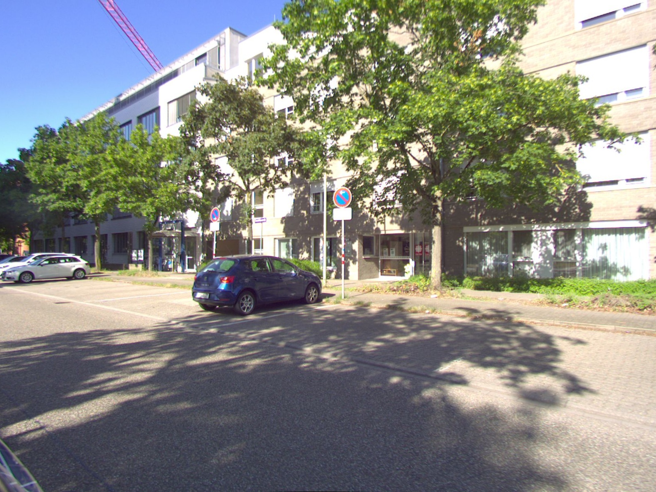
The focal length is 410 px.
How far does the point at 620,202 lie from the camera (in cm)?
1409

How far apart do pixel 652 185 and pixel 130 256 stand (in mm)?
39034

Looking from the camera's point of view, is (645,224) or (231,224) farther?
(231,224)

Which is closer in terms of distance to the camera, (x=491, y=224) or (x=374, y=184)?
(x=374, y=184)

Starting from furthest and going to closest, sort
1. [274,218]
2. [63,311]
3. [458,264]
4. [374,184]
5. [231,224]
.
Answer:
[231,224]
[274,218]
[458,264]
[374,184]
[63,311]

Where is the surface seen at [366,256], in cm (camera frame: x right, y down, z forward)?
(206, 52, 2206)

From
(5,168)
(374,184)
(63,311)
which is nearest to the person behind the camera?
(63,311)

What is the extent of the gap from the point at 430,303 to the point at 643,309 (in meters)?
4.51

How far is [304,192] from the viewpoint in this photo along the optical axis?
23.8 meters

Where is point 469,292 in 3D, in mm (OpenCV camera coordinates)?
(4528, 1440, 13237)

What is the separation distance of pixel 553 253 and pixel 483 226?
2.77m

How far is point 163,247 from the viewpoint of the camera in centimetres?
3448

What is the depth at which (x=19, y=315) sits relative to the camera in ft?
33.8

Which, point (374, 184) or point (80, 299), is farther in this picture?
point (80, 299)

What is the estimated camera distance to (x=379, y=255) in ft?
74.5

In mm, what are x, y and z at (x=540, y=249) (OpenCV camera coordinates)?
(8173, 108, 15901)

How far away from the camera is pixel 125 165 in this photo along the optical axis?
21.3m

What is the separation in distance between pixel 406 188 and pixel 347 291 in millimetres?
4152

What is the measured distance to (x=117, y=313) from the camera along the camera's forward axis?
11.0 metres

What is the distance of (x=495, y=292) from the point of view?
43.0 feet

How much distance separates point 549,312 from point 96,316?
10796 mm

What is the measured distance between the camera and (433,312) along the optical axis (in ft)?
32.4

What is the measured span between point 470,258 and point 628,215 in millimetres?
5771
